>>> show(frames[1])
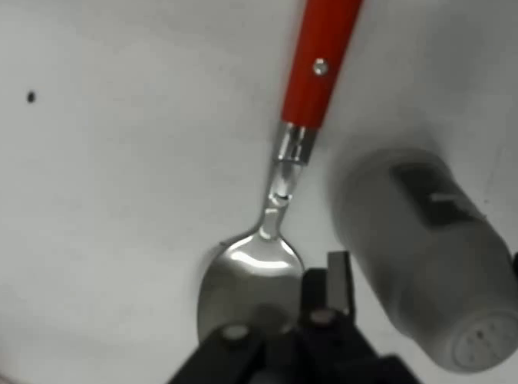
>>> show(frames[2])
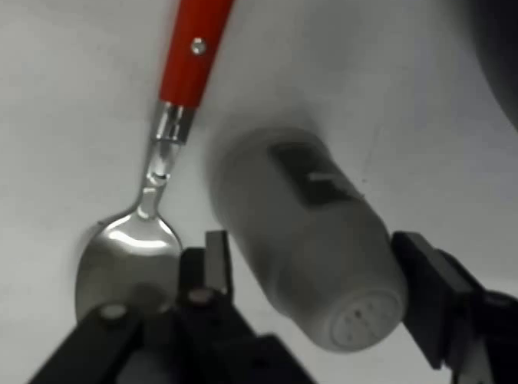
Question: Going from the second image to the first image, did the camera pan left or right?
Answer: left

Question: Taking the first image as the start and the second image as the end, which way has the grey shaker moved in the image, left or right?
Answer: left

